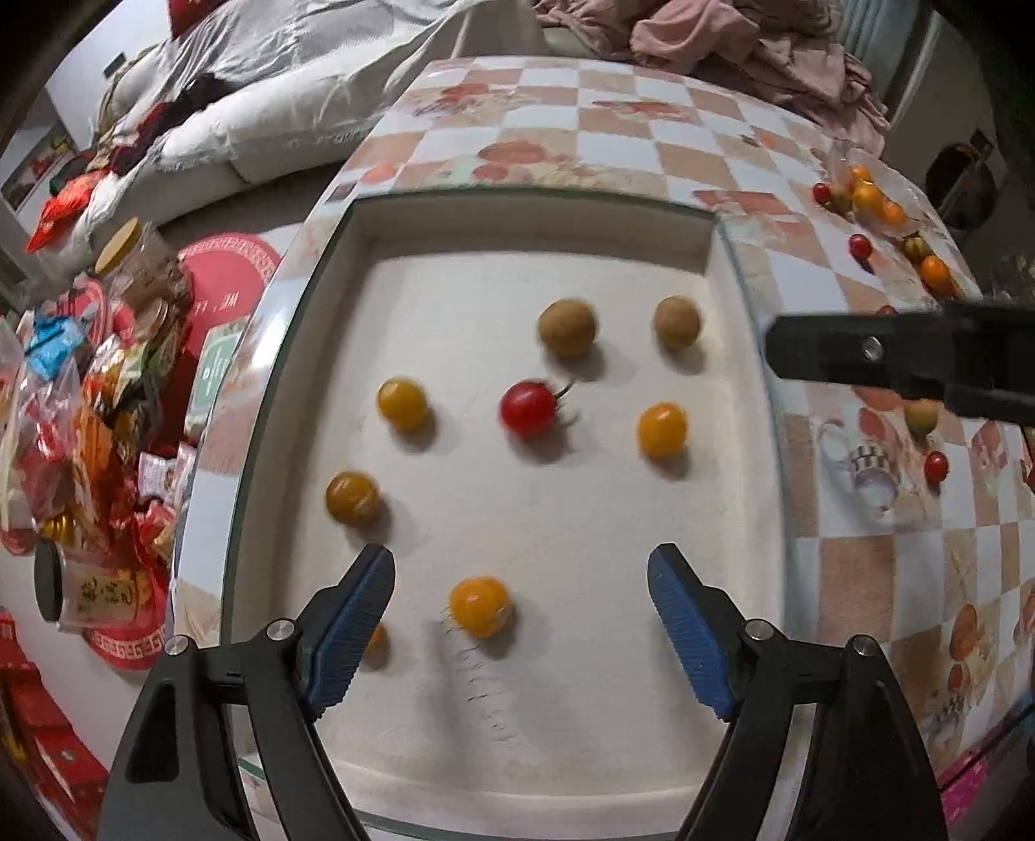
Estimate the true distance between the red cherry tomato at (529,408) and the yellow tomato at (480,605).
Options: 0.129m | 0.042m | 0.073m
0.073m
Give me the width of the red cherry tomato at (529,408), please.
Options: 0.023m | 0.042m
0.023m
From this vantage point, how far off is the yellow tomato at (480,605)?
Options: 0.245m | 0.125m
0.125m
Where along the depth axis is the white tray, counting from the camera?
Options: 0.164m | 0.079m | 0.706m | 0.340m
0.164m
